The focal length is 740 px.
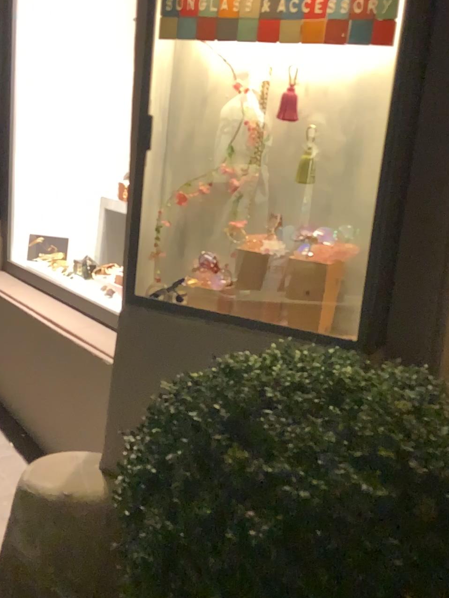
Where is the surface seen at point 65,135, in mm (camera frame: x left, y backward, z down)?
(870, -4122, -903)

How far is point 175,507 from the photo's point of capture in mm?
1279

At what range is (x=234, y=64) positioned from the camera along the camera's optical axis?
6.81ft

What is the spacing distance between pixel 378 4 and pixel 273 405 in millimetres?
994

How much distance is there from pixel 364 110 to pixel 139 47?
0.66 meters

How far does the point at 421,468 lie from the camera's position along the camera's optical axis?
1.29 m

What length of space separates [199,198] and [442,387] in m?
0.87

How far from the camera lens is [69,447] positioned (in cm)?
297

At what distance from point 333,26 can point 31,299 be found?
6.99 ft

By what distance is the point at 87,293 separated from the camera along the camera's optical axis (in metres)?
3.43

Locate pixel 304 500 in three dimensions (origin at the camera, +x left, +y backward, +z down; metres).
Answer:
(-0.13, -1.20, 0.33)

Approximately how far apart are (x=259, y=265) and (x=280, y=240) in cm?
9

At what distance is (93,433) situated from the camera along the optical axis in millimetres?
2853

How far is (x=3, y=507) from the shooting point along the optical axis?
106 inches

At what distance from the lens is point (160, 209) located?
2.21 meters

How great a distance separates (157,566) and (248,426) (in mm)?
283

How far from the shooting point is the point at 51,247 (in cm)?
420

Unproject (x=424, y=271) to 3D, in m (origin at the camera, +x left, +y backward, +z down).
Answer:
(-0.52, -1.89, -0.07)
